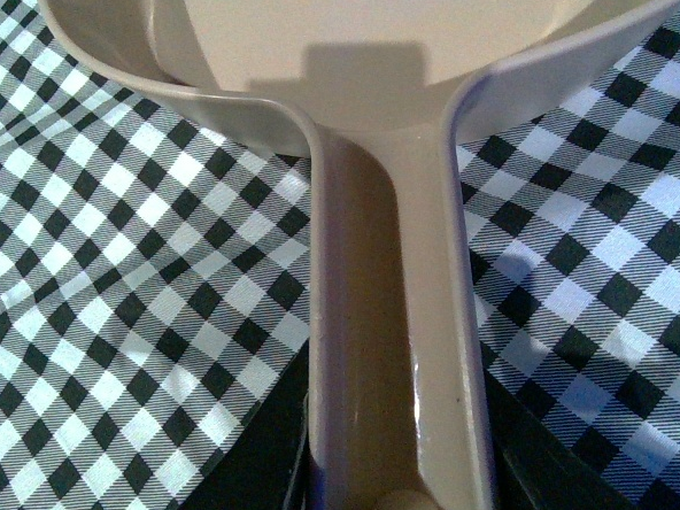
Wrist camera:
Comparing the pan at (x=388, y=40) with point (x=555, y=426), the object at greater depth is the pan at (x=388, y=40).
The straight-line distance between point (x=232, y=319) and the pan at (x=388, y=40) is 113 millimetres.
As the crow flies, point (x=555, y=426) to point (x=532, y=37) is 124 millimetres.
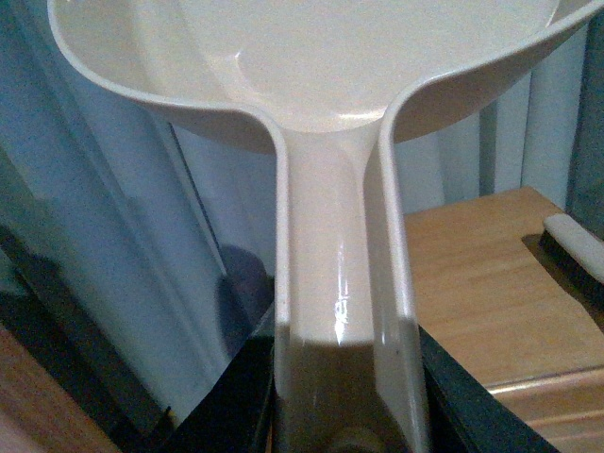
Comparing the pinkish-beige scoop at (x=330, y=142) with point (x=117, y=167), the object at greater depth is point (x=117, y=167).
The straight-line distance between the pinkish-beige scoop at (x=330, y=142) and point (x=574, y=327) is 487 millimetres.
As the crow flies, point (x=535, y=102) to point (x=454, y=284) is 382 millimetres.
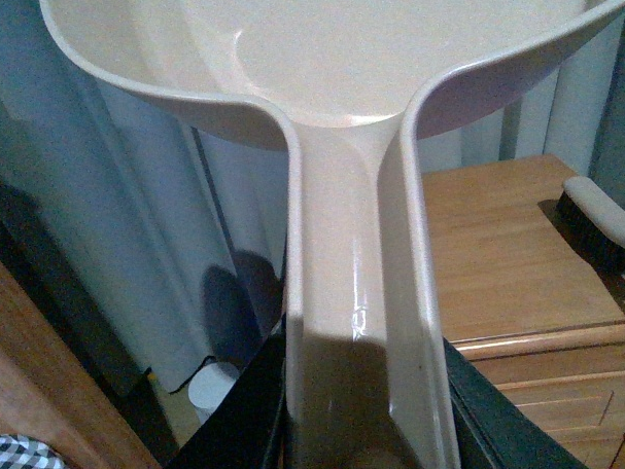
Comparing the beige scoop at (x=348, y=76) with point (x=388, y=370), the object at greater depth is the beige scoop at (x=348, y=76).
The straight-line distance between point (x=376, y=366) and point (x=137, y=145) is 691 millimetres.
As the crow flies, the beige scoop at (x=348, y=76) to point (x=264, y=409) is 149 millimetres.
